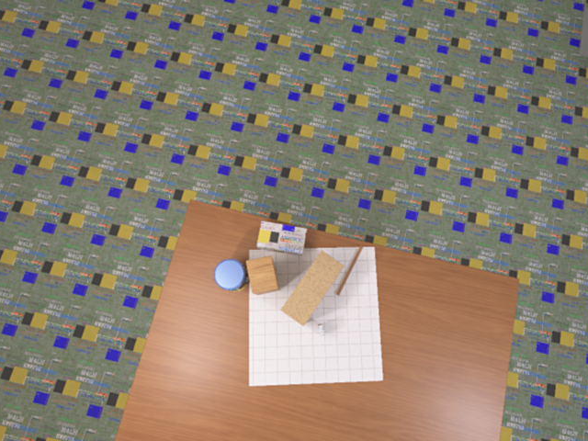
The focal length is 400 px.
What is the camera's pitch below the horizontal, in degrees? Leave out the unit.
78
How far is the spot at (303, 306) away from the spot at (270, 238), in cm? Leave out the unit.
19.9
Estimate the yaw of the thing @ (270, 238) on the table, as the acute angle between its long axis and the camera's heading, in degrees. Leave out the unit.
81
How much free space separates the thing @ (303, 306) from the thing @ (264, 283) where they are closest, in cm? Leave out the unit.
3.2
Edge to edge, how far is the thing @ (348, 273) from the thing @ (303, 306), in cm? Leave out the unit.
2.0
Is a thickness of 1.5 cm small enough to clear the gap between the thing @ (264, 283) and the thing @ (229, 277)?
no
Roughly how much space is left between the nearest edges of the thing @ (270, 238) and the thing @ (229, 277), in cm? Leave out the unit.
5.8
